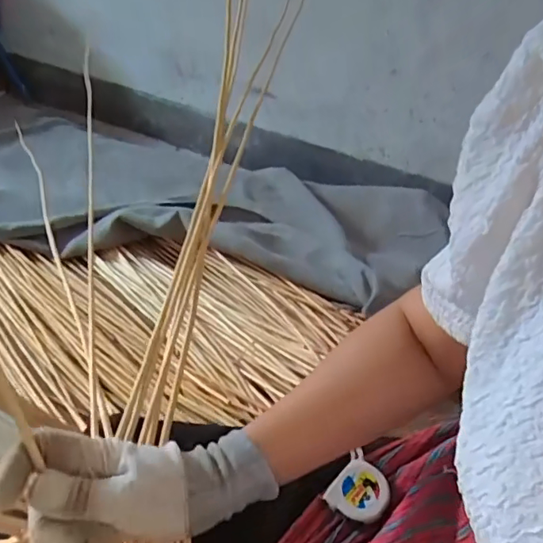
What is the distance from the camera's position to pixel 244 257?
1184 millimetres

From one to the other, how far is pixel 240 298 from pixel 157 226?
29.5 cm

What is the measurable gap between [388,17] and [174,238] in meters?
0.772

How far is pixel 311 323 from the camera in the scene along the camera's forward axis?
1.093m

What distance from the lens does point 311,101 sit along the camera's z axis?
1543 mm

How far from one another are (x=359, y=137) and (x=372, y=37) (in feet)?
1.016

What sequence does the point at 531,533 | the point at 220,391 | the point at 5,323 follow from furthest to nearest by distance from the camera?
the point at 5,323, the point at 220,391, the point at 531,533

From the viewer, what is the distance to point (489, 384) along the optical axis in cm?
28.5

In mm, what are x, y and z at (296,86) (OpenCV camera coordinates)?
(71, -540, 1511)

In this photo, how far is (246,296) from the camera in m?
1.145

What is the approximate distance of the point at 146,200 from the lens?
136.1cm

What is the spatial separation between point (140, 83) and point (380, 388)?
1718 millimetres

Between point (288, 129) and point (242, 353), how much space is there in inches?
34.50

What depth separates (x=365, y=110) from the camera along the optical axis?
1518mm

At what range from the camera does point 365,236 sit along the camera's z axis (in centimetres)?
139.9

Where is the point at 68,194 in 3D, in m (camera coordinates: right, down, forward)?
(-0.592, -0.224, 1.507)

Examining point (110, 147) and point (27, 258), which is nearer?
point (27, 258)

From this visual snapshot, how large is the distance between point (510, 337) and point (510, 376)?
0.020 m

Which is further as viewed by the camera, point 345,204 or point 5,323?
point 345,204

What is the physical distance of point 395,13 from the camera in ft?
4.257

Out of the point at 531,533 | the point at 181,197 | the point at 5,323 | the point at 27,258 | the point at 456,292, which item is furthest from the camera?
the point at 181,197

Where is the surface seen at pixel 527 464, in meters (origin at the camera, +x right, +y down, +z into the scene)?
(0.124, 0.093, 0.251)
